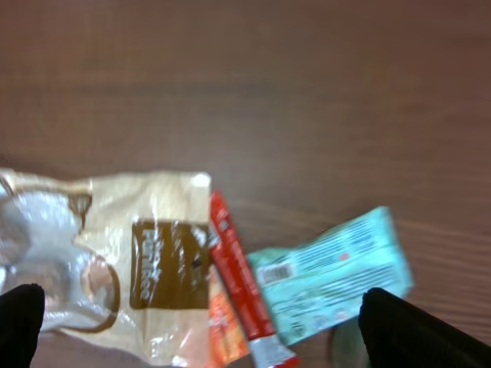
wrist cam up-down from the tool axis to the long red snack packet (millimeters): down: 132
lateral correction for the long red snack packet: right
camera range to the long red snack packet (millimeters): 270
